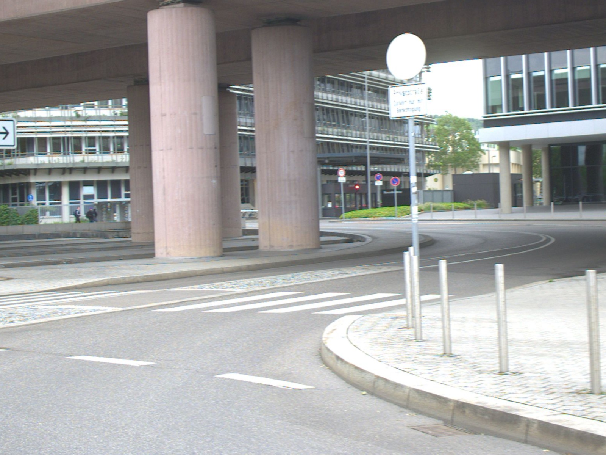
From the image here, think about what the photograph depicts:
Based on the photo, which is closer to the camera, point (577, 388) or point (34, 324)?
point (577, 388)

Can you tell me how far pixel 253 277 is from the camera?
1167 inches

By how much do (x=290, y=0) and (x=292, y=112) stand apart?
383 centimetres

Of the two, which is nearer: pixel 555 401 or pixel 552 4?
pixel 555 401

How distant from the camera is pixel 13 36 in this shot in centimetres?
4538

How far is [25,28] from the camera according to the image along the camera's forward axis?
4371cm

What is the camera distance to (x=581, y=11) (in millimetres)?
46235

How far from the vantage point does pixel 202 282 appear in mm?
29369

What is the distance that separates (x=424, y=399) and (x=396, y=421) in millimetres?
300

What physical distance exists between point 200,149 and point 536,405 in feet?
94.8

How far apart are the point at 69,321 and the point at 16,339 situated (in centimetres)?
235

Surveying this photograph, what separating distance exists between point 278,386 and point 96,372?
8.49 feet

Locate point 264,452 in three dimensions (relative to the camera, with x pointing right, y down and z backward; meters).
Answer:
(-0.26, 1.49, -8.67)

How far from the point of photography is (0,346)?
57.1ft

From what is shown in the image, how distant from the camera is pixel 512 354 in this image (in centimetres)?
1278

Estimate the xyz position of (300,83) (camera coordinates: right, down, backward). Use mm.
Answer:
(-63, -4573, -41412)

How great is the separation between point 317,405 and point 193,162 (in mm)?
27091

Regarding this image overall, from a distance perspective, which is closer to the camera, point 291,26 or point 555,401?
point 555,401

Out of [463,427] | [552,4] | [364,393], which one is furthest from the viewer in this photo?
[552,4]

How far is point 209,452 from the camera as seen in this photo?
28.6 ft

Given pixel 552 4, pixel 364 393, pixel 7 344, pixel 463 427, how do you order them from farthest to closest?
pixel 552 4 > pixel 7 344 > pixel 364 393 > pixel 463 427

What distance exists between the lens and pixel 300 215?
41.5 m

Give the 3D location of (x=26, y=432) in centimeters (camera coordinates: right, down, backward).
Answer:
(-207, 153, -970)
